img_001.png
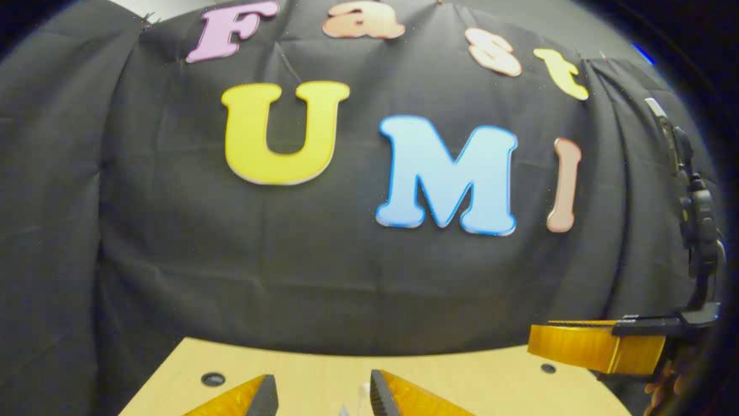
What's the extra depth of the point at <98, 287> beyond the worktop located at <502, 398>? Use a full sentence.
With the worktop located at <502, 398> set to zero depth, the point at <98, 287> sits at 15.2 cm.
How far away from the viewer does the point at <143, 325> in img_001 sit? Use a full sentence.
From where the picture was taken, the point at <143, 325> in img_001 is about 62.2 cm away.
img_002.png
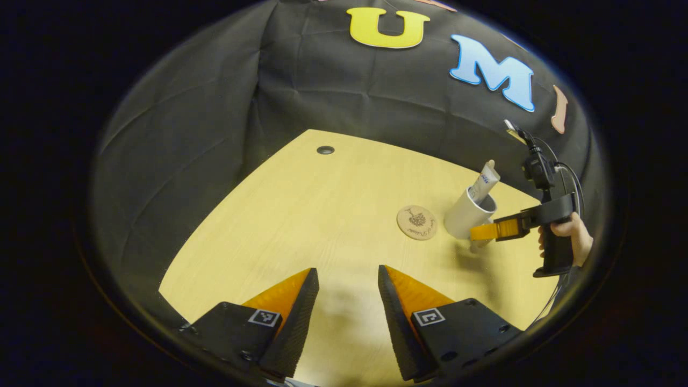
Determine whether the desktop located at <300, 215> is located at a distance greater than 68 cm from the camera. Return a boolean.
false
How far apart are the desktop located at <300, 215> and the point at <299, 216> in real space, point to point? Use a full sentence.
As the crow flies, the desktop located at <300, 215> to the point at <299, 216> is 0.5 cm.
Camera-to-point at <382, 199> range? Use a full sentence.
The camera is separated from the point at <382, 199> by 40.2 cm.
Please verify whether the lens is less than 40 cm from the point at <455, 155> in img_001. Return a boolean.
false
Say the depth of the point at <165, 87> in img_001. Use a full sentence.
From the lens, the point at <165, 87> in img_001 is about 65.7 cm away.
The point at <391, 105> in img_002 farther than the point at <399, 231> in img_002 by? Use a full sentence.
Along the viewing axis, the point at <391, 105> in img_002 lies beyond the point at <399, 231> in img_002 by 23.1 cm.
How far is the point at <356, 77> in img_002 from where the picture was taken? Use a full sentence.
Looking through the camera, the point at <356, 77> in img_002 is about 53.4 cm away.
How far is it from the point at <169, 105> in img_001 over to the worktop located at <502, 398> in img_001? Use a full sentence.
In the real scene, the point at <169, 105> in img_001 and the worktop located at <502, 398> in img_001 are separated by 133.2 cm, point to point.
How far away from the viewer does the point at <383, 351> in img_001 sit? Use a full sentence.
The point at <383, 351> in img_001 lies at roughly 67.4 cm from the camera.
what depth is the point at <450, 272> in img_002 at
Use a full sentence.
The point at <450, 272> in img_002 appears at a camera distance of 26.3 cm.
